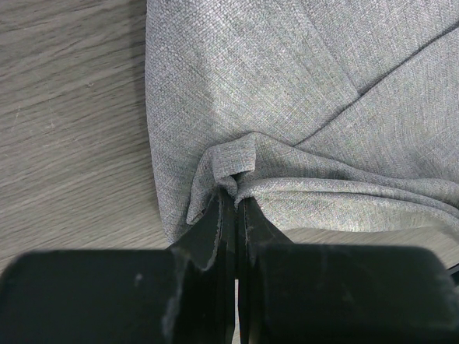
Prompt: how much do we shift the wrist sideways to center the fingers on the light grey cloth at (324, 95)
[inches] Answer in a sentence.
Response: The left/right displacement of the light grey cloth at (324, 95) relative to the tool tip is 1.7 inches right.

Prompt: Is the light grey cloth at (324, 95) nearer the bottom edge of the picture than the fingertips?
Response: No.

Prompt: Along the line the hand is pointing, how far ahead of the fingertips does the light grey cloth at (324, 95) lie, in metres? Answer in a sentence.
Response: Projected onto the approach axis, the distance from the fingertips to the light grey cloth at (324, 95) comes to 0.036 metres.

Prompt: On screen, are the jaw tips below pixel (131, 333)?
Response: No.

